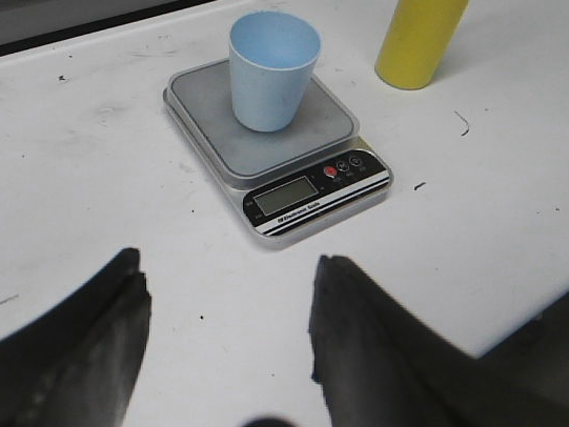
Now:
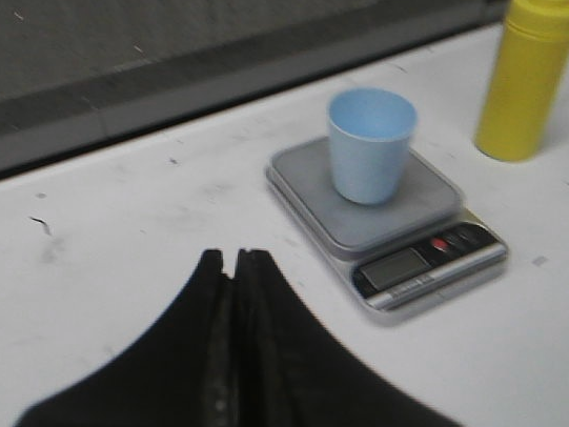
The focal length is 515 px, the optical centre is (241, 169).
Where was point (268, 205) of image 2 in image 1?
[165, 129]
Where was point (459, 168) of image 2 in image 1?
[358, 95]
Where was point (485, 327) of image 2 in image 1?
[365, 251]
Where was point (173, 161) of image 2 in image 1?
[61, 78]
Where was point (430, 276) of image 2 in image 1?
[318, 202]
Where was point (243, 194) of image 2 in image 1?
[139, 116]
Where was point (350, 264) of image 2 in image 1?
[242, 192]
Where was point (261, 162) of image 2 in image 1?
[159, 83]
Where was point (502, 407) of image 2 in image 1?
hidden
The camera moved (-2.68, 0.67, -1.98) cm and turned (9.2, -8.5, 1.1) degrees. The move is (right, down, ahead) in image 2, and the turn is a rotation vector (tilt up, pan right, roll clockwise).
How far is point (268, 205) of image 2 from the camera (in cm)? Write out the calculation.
Same point in image 1: (165, 129)
Lens distortion: small
With the camera's turn undone = (165, 129) rotated by (-9.2, 8.5, -1.1) degrees = (242, 213)
Parallax in x = 242 - 268 = -26 px
Pixels from centre = 242 - 241 = 1 px
Depth = (focal length * move right - pixels from centre * move ahead) / parallax = (515 * (-2.68) - 1 * (-1.98)) / (-26) = (-1380.2 - (-1.98)) / (-26) = -1378.22 / (-26) = 53.0 cm
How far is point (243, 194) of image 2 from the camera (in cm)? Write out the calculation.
Same point in image 1: (139, 116)
Lens distortion: small
With the camera's turn undone = (139, 116) rotated by (-9.2, 8.5, -1.1) degrees = (217, 200)
Parallax in x = 217 - 243 = -26 px
Pixels from centre = 217 - 241 = -24 px
Depth = (focal length * move right - pixels from centre * move ahead) / parallax = (515 * (-2.68) - (-24) * (-1.98)) / (-26) = (-1380.2 - 47.52) / (-26) = -1427.72 / (-26) = 54.9 cm
